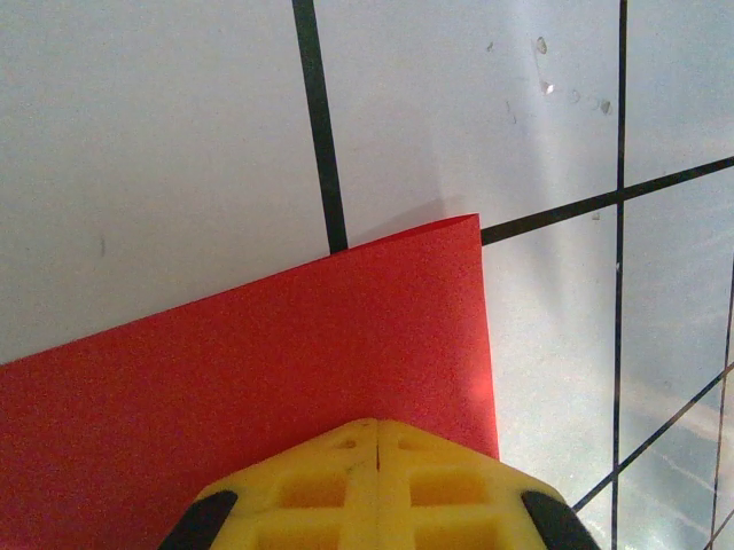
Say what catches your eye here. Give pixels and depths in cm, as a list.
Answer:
- flat red paper (287, 344): 7.9 cm

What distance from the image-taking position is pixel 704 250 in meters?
0.180

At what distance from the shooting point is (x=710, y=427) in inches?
8.45

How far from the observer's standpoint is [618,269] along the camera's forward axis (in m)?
0.143

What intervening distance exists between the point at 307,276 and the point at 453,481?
41 millimetres

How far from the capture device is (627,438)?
165mm

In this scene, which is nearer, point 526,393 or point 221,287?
point 221,287

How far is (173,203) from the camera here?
0.217 feet

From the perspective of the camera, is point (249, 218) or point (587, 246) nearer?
point (249, 218)

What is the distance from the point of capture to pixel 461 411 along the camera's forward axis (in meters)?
0.106

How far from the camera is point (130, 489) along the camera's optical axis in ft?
0.221

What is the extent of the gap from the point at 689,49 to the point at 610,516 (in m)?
0.165

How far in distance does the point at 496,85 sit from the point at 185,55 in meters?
0.066

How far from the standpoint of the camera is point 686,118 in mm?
154

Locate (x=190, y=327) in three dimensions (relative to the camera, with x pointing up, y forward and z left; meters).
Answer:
(-0.008, 0.069, 0.027)

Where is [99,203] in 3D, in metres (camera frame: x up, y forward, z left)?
(0.010, 0.061, 0.036)

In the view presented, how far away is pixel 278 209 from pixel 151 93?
25mm

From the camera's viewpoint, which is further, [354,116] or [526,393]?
[526,393]
